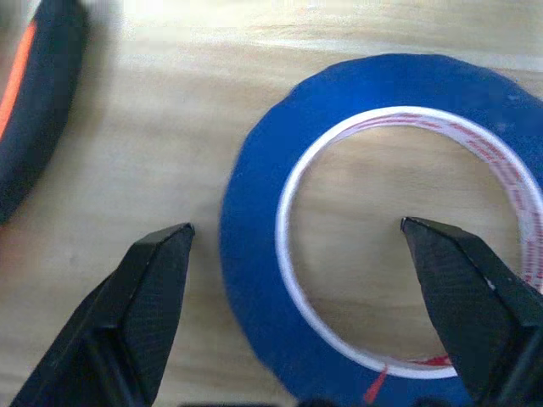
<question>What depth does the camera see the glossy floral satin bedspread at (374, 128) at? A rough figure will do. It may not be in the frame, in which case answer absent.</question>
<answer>absent</answer>
<question>what depth is point (361, 72) at
A rough figure will do.</question>
<answer>11 centimeters or so.</answer>
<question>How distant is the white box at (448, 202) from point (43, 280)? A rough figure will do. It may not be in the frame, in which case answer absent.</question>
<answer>absent</answer>
<question>Find the blue tape. Give the pixel, then the depth in cm. It may not be in the frame, in which case answer absent.</question>
<answer>(255, 213), 10 centimeters</answer>
